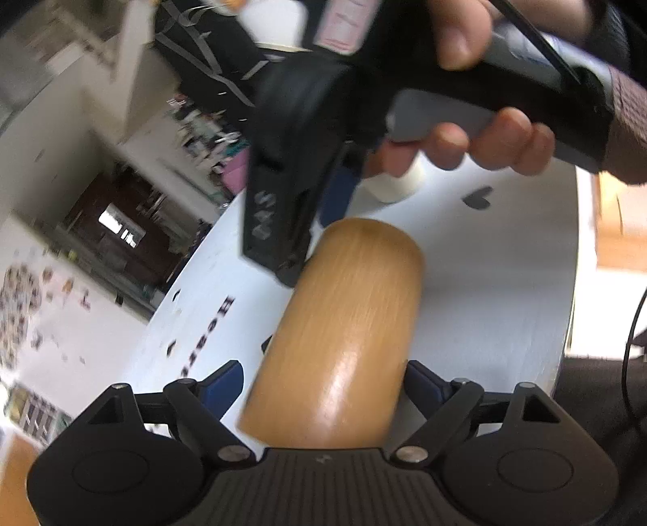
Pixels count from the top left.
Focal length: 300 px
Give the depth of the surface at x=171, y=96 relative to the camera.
The camera is 1757 millimeters from the surface at x=171, y=96.
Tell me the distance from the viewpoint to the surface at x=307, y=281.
141 millimeters, roughly.
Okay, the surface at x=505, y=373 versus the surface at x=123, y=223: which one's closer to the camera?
The surface at x=505, y=373 is in front.
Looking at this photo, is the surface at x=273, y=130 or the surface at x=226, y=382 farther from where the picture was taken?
The surface at x=226, y=382, it's more distant.
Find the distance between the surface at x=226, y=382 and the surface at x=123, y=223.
Close to 4475 millimeters.
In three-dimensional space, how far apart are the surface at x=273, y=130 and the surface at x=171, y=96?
Close to 2522 millimeters.
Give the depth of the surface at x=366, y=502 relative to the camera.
45 millimeters.
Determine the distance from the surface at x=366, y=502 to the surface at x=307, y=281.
It's about 106 millimeters.
